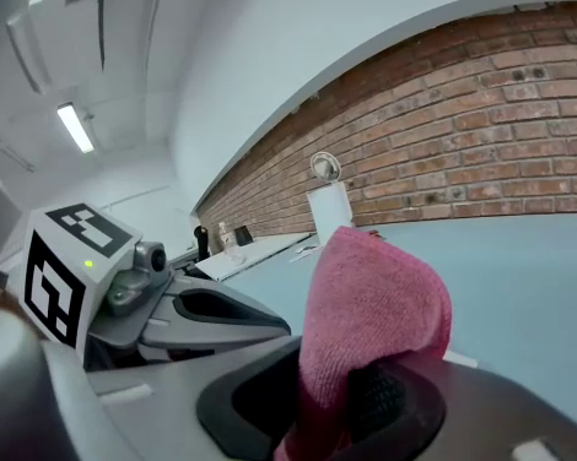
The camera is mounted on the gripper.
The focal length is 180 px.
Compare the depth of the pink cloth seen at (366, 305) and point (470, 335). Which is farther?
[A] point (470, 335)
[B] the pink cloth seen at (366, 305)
A
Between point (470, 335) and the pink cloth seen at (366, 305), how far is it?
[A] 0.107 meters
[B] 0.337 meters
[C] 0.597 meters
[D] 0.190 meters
D
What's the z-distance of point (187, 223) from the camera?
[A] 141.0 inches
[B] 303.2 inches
A
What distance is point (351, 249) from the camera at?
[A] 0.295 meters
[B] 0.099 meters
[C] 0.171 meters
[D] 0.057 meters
B
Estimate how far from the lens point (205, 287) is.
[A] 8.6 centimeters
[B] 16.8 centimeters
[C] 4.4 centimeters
B
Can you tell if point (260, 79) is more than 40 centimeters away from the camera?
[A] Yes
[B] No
A
